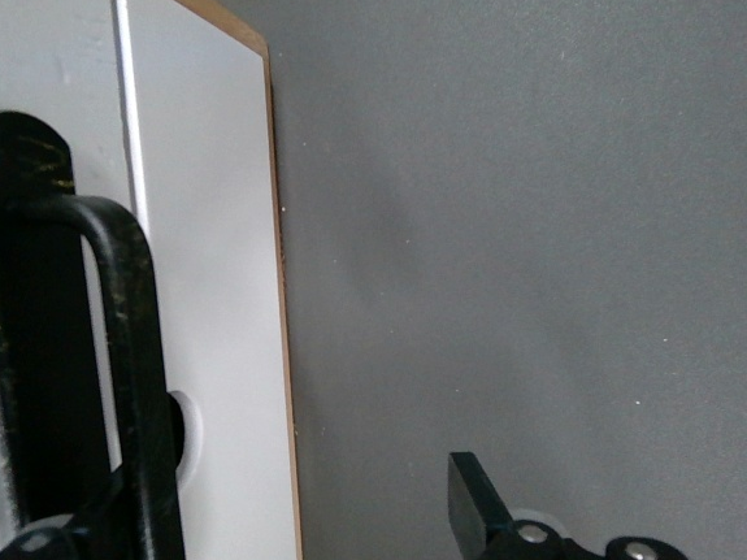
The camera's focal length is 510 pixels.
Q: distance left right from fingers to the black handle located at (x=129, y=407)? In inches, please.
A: Left by 1.5 in.
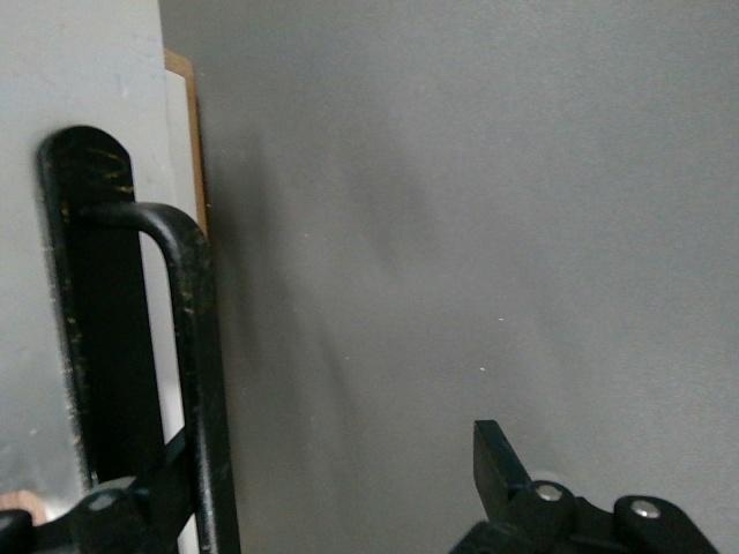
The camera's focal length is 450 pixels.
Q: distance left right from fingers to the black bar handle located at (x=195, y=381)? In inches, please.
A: Left by 1.4 in.
